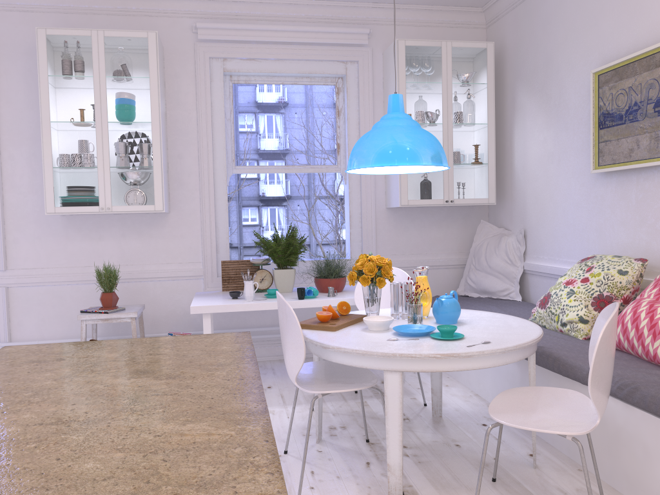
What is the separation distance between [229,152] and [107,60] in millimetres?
1161

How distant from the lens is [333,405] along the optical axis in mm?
3543

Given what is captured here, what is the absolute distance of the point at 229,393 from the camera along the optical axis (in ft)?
3.49

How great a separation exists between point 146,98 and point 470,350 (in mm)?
3057

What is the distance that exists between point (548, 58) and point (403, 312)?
2342mm

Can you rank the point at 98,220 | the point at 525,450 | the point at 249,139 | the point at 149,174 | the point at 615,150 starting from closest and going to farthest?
the point at 525,450, the point at 615,150, the point at 149,174, the point at 98,220, the point at 249,139

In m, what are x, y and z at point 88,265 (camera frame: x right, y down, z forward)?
(-1.90, 0.14, 4.50)

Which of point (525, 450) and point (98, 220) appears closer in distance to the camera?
point (525, 450)

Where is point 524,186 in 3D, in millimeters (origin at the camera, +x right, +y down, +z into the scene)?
(1521, -475, 4458)

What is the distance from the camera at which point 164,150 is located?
4298mm

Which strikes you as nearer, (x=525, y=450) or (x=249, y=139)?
(x=525, y=450)

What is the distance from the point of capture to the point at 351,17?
477cm

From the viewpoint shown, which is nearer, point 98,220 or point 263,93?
point 98,220

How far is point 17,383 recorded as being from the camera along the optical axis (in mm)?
1165

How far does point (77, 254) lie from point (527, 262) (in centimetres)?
351

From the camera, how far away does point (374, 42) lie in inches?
190

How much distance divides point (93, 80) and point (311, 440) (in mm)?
2919

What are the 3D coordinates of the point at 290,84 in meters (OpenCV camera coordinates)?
(-0.34, -1.39, 4.86)

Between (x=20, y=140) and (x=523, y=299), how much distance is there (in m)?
4.09

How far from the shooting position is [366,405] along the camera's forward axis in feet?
11.6

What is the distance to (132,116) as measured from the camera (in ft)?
13.5

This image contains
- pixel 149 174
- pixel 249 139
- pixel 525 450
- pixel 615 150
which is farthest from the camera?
pixel 249 139

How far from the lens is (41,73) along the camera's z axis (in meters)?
4.00
